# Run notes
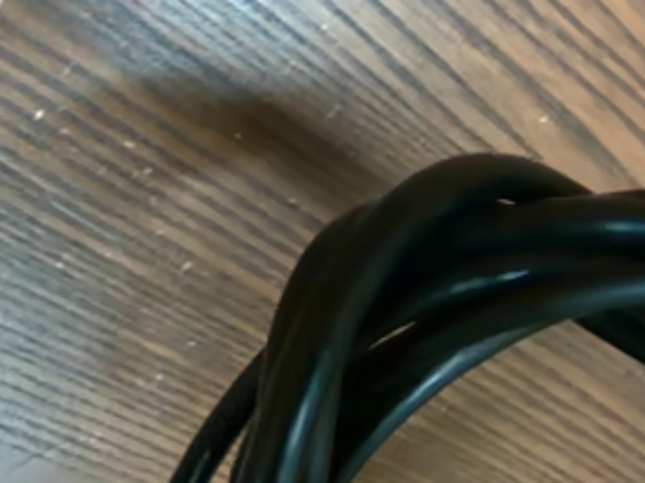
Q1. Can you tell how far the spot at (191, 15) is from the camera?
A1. 14.0 centimeters

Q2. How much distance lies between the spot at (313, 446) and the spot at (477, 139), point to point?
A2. 11.1 centimeters

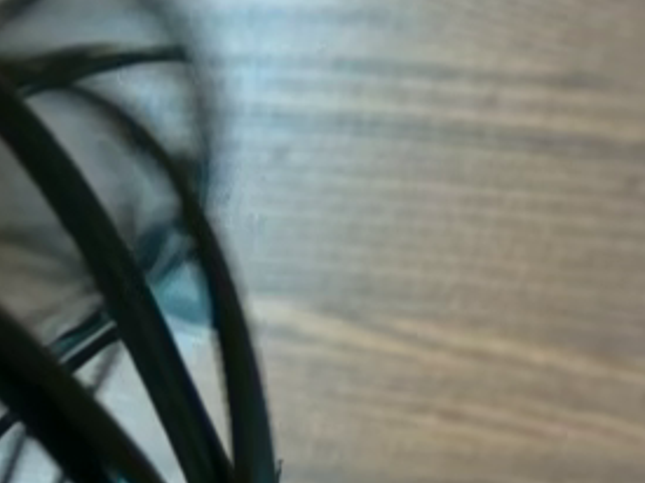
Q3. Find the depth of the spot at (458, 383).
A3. 34.9 centimeters

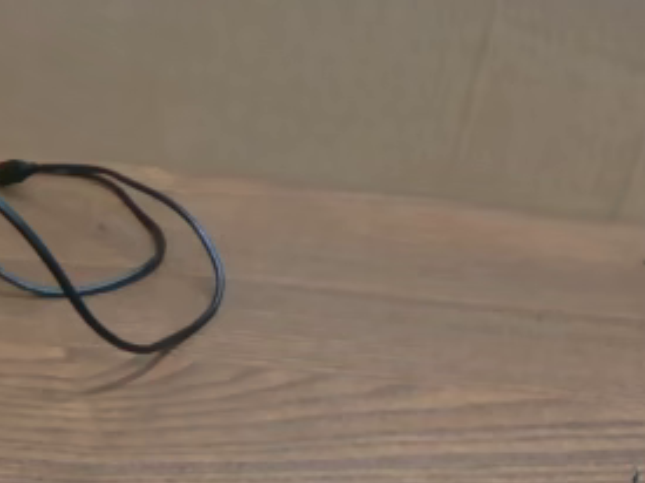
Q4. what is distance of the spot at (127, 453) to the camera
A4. 32.8 centimeters

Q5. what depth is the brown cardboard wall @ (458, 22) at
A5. 58.2 centimeters

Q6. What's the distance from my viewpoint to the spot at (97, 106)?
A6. 58.9 centimeters

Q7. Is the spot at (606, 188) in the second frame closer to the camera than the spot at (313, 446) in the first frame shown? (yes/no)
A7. no

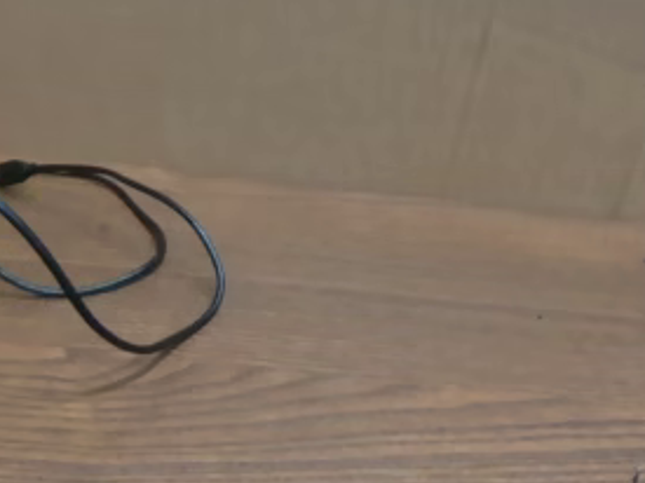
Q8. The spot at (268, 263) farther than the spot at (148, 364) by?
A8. 11.4 centimeters

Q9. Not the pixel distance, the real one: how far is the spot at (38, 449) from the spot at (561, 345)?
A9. 30.4 centimeters

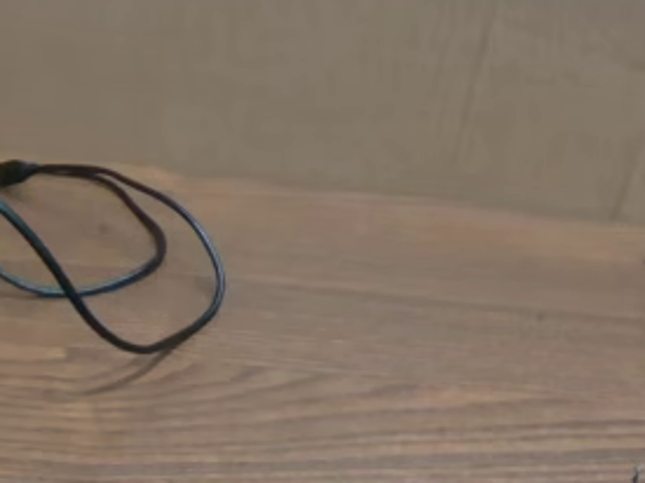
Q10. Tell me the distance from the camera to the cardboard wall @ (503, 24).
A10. 58.5 centimeters

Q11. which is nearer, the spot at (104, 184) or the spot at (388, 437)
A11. the spot at (388, 437)

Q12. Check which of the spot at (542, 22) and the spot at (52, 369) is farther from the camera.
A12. the spot at (542, 22)

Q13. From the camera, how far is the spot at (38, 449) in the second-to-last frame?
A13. 32.1 centimeters

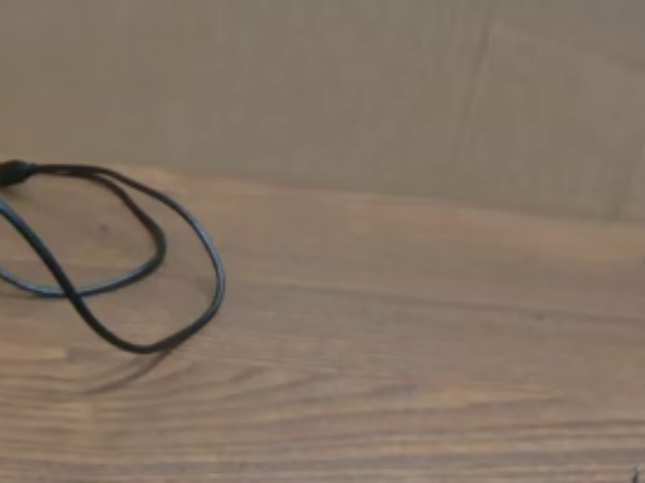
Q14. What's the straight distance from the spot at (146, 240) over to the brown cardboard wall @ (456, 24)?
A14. 28.0 centimeters

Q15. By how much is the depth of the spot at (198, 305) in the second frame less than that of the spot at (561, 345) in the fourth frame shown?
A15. 16.1 centimeters

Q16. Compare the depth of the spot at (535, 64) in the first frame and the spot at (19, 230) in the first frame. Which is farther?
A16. the spot at (535, 64) in the first frame

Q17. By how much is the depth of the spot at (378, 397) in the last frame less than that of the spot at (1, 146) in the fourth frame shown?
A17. 20.3 centimeters

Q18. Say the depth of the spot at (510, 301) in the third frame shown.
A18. 50.6 centimeters

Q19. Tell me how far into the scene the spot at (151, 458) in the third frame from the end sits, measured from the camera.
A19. 32.8 centimeters

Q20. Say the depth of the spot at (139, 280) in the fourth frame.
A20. 45.9 centimeters

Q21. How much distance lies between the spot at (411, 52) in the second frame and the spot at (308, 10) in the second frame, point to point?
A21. 4.6 centimeters

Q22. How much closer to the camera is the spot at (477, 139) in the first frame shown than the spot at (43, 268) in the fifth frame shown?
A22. 28.5 centimeters

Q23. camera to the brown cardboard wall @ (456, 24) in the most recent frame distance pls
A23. 58.3 centimeters

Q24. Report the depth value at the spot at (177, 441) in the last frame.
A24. 34.0 centimeters

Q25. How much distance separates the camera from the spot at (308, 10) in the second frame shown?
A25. 29.6 centimeters

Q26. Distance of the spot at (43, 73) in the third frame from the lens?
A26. 57.5 centimeters

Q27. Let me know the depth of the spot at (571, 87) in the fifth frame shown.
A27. 60.9 centimeters

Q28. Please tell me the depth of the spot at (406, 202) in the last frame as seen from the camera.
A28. 62.3 centimeters

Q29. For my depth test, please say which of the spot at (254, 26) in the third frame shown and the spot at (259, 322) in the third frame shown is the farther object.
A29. the spot at (254, 26) in the third frame shown

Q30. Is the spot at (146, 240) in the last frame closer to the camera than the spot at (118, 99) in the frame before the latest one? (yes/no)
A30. yes

